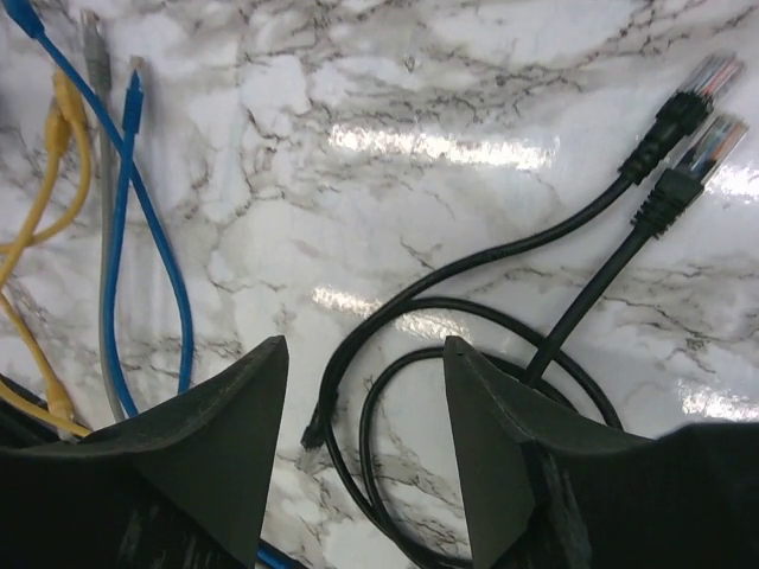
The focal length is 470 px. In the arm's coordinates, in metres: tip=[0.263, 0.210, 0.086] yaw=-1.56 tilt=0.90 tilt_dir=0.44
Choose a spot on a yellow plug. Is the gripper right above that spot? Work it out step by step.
Yellow plug: at (67, 95)
Going straight down, the gripper lands at: (439, 319)
Gap right in the image ≈ -0.240 m
Gap up in the image ≈ 0.132 m
Image right, in the arm's axes = (cos(yaw), sin(yaw)) = (cos(-1.56), sin(-1.56)) = (0.011, -1.000)
Image up, in the arm's axes = (-sin(yaw), cos(yaw)) = (1.000, 0.011)
Move = gap right · image right + gap up · image up = -0.240 · (0.011, -1.000) + 0.132 · (1.000, 0.011) = (0.129, 0.241) m
Target = tip + move = (0.263, 0.210) + (0.129, 0.241) = (0.392, 0.451) m
Length of the move = √(0.129² + 0.241²) = 0.273 m
Lined up (within 0.02 m)? 0.273 ≥ 0.02, so no
